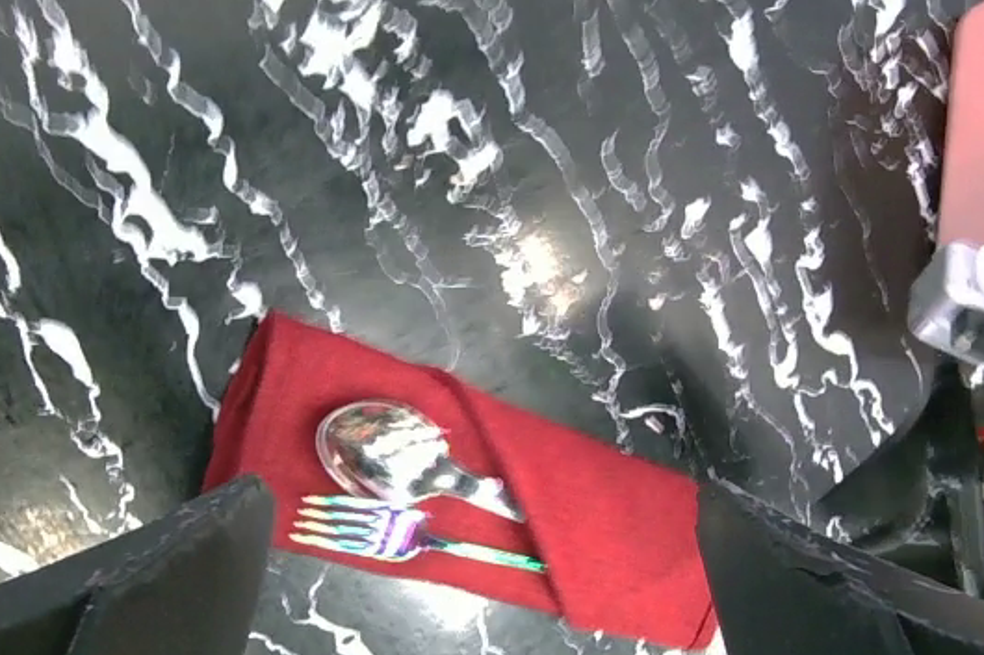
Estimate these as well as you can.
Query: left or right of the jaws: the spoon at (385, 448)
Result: Left.
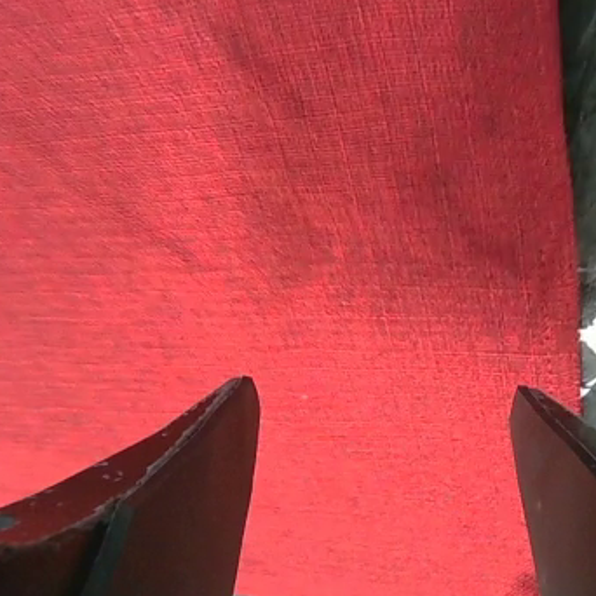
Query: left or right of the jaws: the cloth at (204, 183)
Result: Left.
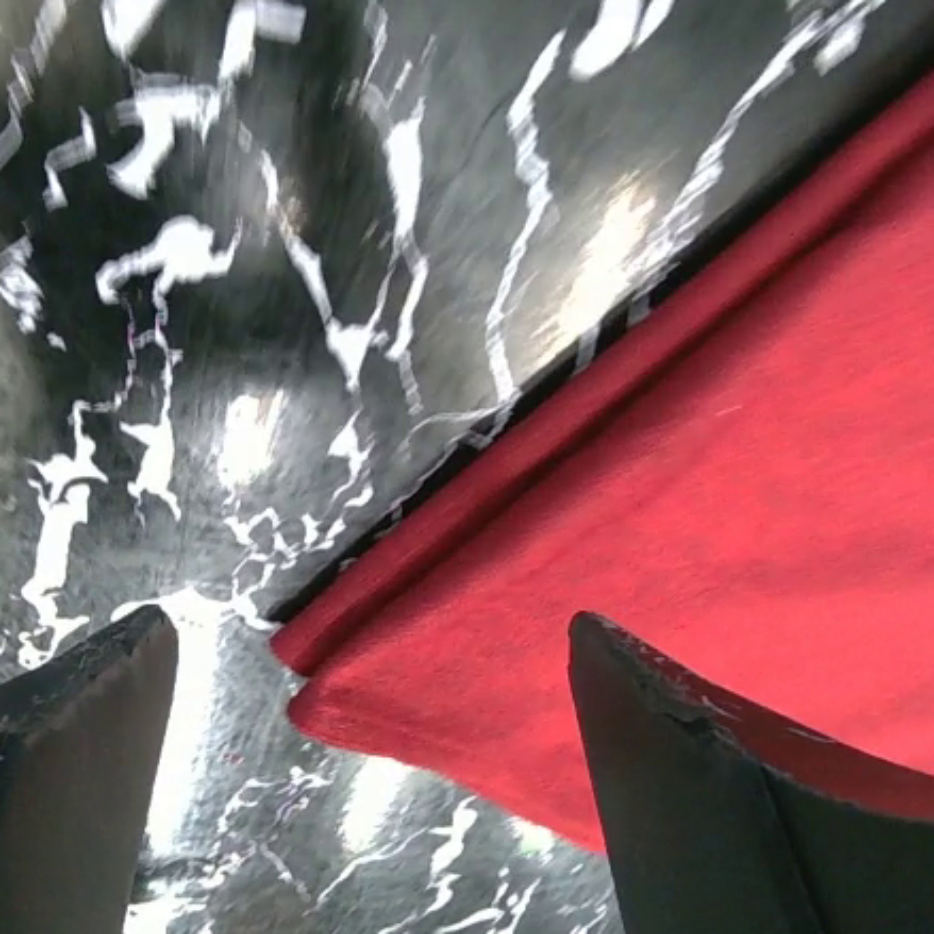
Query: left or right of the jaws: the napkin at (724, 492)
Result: Right.
